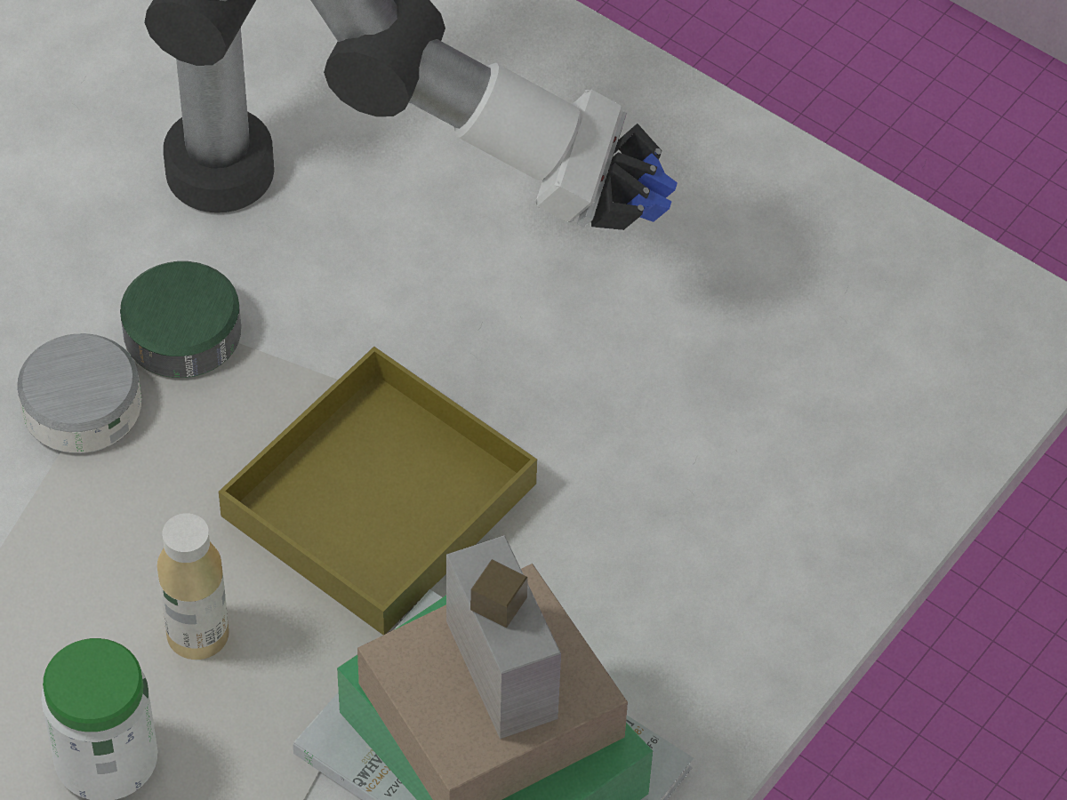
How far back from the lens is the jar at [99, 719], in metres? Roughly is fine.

2.1 meters

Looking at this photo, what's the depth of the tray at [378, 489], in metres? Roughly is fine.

2.3 meters

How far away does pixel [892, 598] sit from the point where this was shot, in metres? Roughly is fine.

2.3 meters

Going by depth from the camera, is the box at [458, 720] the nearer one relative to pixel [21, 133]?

Yes

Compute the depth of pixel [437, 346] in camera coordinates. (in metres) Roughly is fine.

2.4 meters

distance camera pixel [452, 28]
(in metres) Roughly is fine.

2.5 meters

